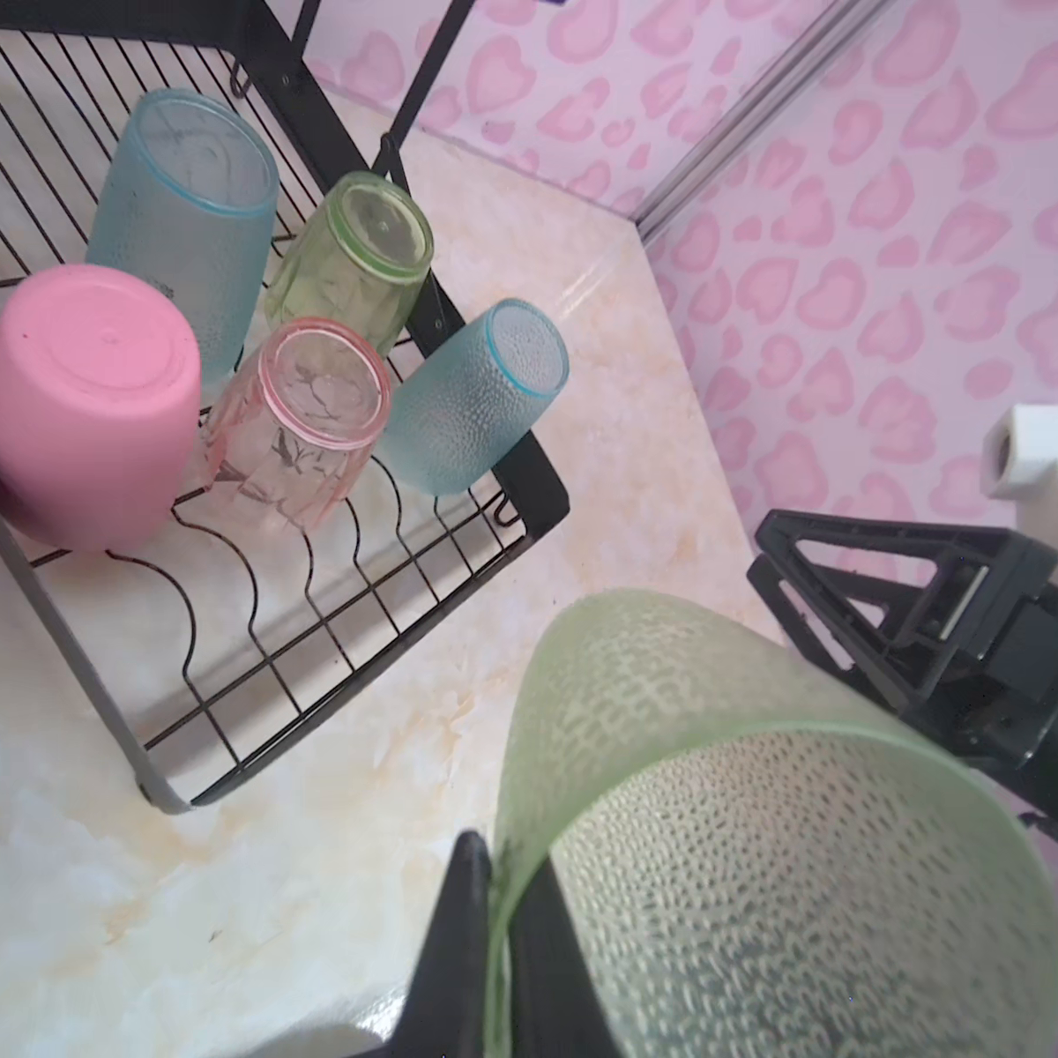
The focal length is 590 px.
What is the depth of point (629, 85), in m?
0.635
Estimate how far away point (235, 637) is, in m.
0.300
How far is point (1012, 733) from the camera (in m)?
0.185
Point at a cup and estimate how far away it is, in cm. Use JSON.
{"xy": [91, 358], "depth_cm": 20.1}
